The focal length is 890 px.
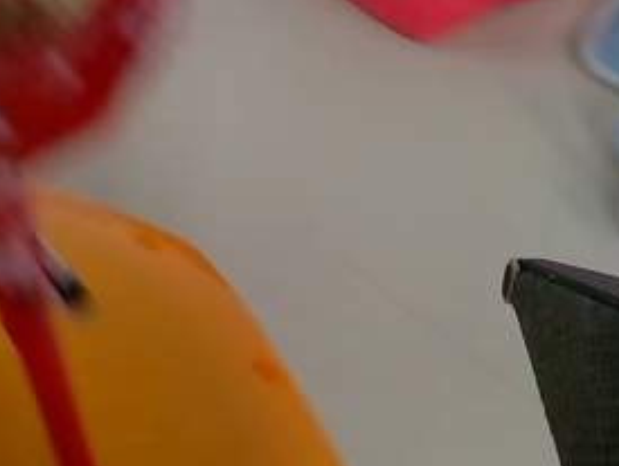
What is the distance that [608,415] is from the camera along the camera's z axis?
0.087 meters

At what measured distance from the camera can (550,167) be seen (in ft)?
1.405

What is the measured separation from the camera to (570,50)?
493 mm

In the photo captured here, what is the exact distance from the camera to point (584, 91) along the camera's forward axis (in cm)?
46.9
